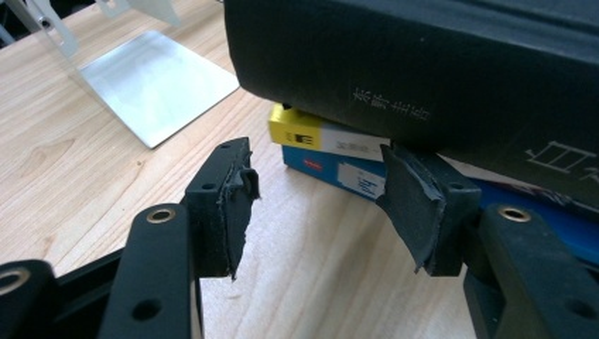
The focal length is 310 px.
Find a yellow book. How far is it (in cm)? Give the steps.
Location: (304, 130)
Edges: (269, 121), (380, 157)
Apparent size = sqrt((380 - 269)^2 + (157 - 121)^2) = 117 px
True size: about 4.2 cm
Depth = focal length * true size / apparent size = 310 * 4.2 / 117 = 11.1 cm
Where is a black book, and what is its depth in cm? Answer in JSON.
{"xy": [424, 64], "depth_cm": 7.2}
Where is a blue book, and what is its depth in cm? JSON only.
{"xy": [332, 170], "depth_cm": 16.1}
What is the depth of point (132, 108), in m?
0.225
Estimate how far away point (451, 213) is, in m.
0.077
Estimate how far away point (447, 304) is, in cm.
13.3
